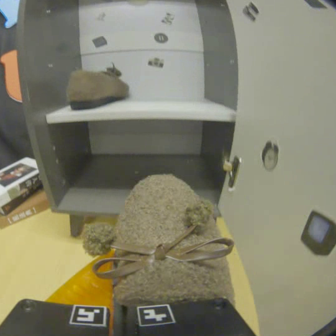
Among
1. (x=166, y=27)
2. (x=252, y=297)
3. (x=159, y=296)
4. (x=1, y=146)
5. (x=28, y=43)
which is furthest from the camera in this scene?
(x=1, y=146)

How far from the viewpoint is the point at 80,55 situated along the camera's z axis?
450 millimetres

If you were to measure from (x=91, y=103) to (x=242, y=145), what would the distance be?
0.28 meters

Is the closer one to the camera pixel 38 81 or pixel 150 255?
pixel 150 255

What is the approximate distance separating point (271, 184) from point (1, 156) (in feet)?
3.24

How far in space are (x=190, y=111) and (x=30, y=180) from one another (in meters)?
0.48

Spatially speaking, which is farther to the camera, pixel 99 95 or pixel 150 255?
pixel 99 95

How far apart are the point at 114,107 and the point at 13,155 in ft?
2.23

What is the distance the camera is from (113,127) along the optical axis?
57.1 centimetres

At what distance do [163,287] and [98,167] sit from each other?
1.577 feet

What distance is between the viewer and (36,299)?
237mm

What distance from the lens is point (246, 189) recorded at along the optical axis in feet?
0.97

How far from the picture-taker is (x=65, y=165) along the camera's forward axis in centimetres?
40.6

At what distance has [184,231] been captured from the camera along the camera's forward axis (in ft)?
0.42

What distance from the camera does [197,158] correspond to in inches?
23.61

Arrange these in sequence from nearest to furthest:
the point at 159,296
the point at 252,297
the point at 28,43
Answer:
the point at 159,296
the point at 28,43
the point at 252,297

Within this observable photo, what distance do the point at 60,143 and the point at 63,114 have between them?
0.09 meters

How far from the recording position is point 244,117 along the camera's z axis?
0.973 ft

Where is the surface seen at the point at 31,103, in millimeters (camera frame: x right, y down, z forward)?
(-220, -131, 260)

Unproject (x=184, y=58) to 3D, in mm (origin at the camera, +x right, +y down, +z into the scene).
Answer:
(67, -357, 494)

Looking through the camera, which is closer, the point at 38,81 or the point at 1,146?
the point at 38,81

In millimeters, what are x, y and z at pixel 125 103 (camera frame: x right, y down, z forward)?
(-85, -161, 405)

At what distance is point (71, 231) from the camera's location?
17.23 inches
